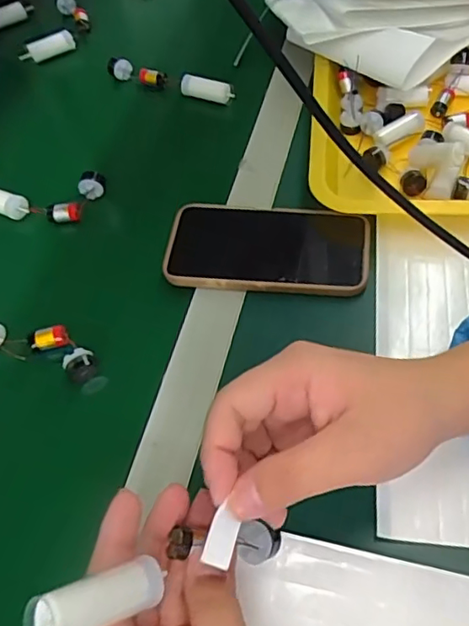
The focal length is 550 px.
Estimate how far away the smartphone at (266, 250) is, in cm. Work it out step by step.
Opposite edges: (167, 243), (370, 255)
Real size parallel to the image plane ≈ 16.6 cm
Apparent size = √((370 − 167)² + (255 − 243)²) = 203 px
Distance = focal length × real size ÷ apparent size = 550 × 16.6 ÷ 203 = 45.0 cm
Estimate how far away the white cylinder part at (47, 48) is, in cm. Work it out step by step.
Opposite edges: (19, 59), (73, 37)
Real size parallel to the image plane ≈ 6.6 cm
Apparent size = √((73 − 19)² + (59 − 37)²) = 58 px
Distance = focal length × real size ÷ apparent size = 550 × 6.6 ÷ 58 = 62.6 cm
